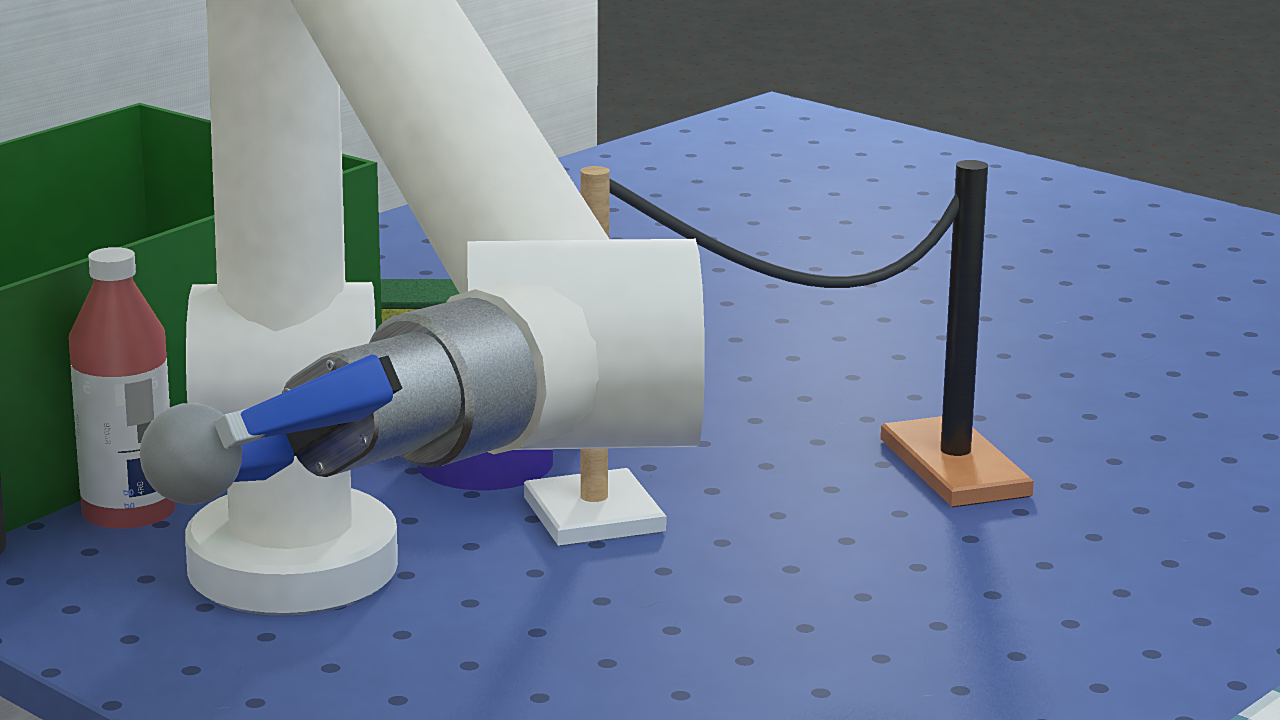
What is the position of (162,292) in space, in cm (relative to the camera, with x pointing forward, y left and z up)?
(185.0, 33.4, 4.7)

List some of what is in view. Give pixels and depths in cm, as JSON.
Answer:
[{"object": "ball", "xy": [188, 455], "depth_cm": 110.7}]

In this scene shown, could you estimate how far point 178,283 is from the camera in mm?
1860

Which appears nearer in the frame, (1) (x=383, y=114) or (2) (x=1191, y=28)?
(1) (x=383, y=114)

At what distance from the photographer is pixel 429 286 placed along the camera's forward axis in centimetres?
213.0

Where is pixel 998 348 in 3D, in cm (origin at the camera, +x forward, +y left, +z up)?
(212.1, -28.7, 0.9)

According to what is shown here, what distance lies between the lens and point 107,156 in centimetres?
212.4

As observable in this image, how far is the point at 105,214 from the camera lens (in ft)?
7.012

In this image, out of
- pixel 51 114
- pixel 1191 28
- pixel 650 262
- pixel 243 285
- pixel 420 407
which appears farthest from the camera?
pixel 1191 28

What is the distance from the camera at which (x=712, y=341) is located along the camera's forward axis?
2129 mm

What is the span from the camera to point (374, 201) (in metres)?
2.008

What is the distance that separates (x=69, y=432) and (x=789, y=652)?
530 mm

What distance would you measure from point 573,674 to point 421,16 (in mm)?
425

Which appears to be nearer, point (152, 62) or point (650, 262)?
point (650, 262)

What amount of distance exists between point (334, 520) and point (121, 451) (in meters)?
0.175

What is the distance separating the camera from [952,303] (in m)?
1.844

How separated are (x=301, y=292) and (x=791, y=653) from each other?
37.5 cm

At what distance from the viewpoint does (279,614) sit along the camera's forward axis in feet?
5.484
